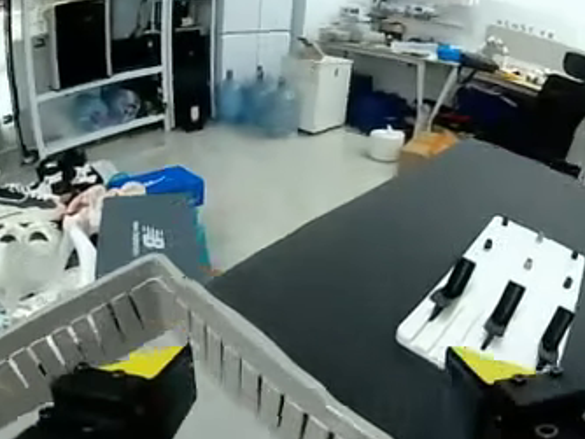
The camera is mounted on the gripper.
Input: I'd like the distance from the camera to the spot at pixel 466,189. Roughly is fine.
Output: about 58 centimeters
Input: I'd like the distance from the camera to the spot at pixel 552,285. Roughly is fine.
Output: about 36 centimeters
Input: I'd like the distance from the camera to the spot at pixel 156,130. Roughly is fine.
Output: about 311 centimeters
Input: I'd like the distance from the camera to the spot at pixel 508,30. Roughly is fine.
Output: about 244 centimeters
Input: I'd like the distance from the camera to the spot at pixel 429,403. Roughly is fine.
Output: about 26 centimeters
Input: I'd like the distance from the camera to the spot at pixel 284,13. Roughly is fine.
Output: about 324 centimeters
